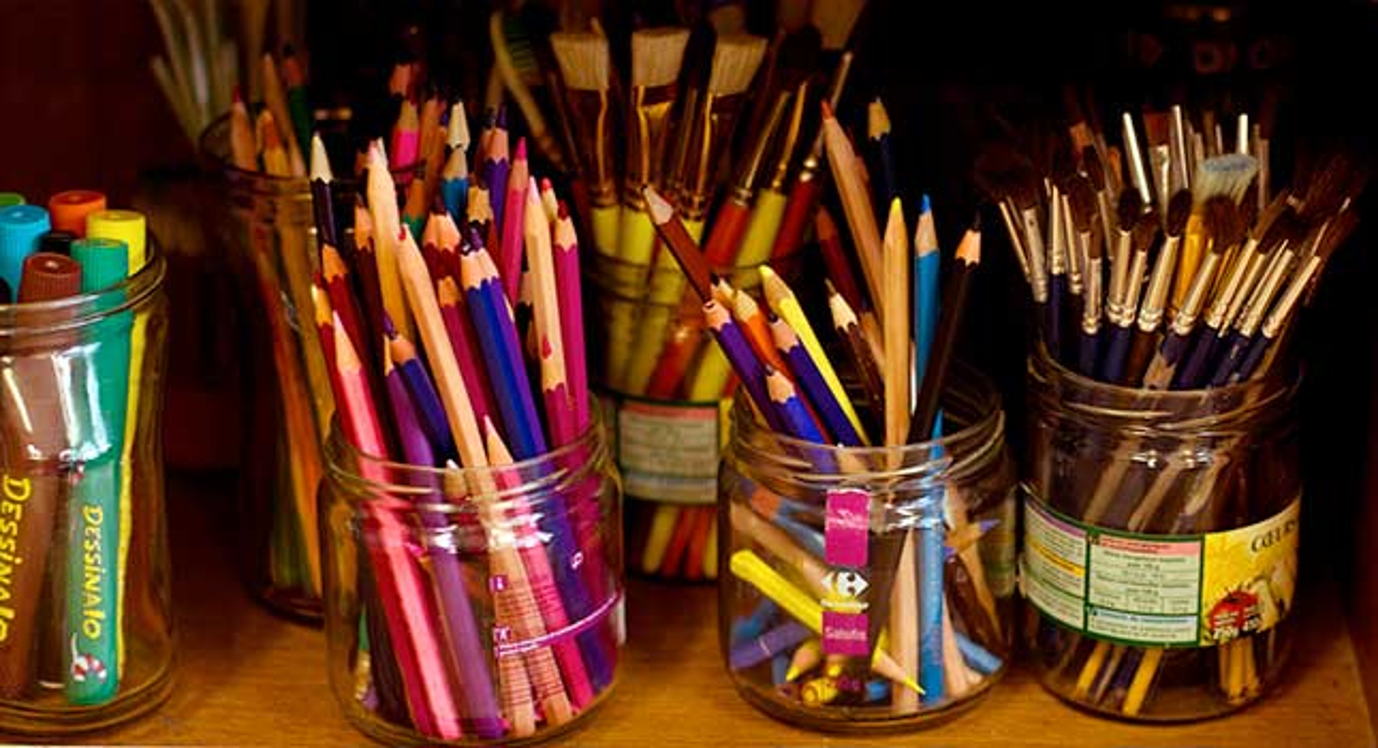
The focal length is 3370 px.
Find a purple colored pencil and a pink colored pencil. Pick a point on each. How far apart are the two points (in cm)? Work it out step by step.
Purple colored pencil: pixel (524, 426), depth ≈ 108.0 cm
Pink colored pencil: pixel (571, 315), depth ≈ 107.9 cm
Gap in the image plane ≈ 3.9 cm
Depth gap = 108.0 - 107.9 = 0.1 cm
Straight-line distance = sqrt(gap in the image plane^2 + depth gap^2) = sqrt(3.9^2 + 0.1^2) = 3.9 cm
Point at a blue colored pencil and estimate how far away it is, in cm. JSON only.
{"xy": [421, 394], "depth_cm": 105.9}
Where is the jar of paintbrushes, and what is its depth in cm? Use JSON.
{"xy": [1167, 407], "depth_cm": 108.4}
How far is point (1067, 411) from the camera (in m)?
1.104
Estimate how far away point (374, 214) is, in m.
1.053
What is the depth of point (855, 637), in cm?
110.7
